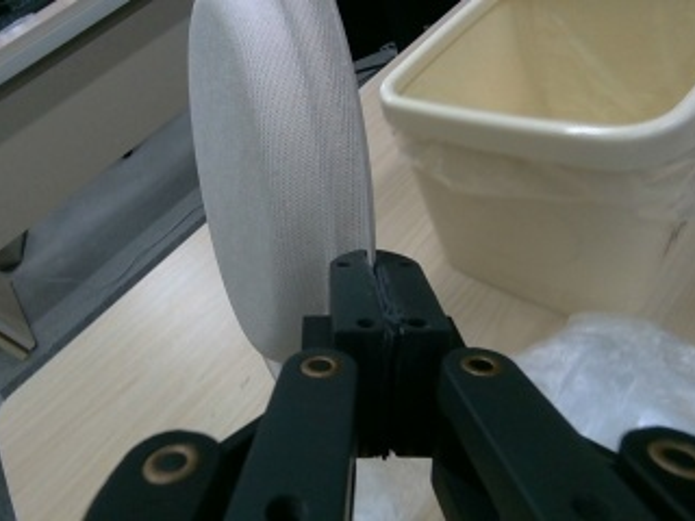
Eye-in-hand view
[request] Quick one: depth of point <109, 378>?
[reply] Around 409 mm.
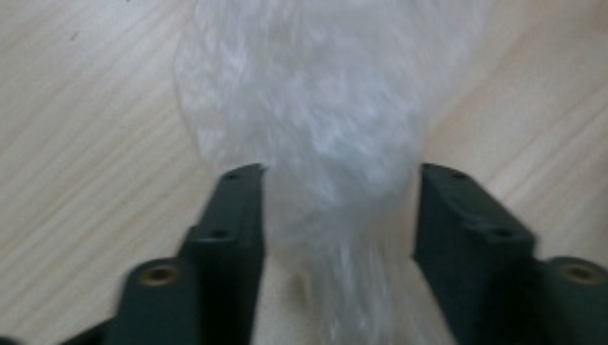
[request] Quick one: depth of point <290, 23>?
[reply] Around 161 mm.
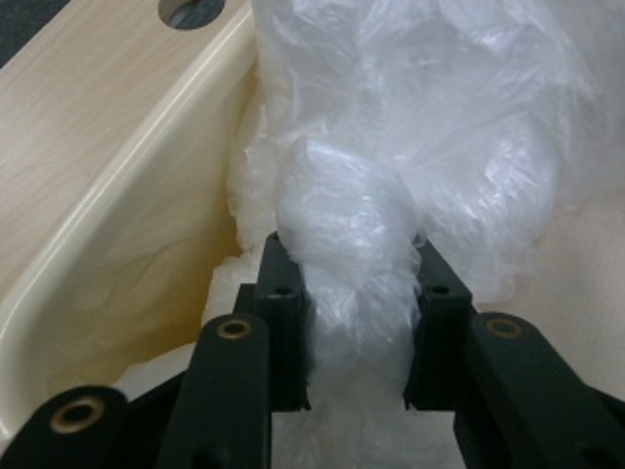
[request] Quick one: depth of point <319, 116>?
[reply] Around 108 mm.
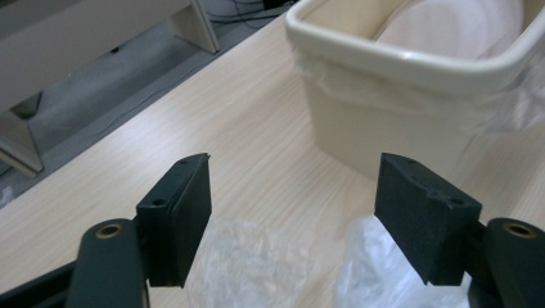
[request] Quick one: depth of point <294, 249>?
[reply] Around 256 mm.
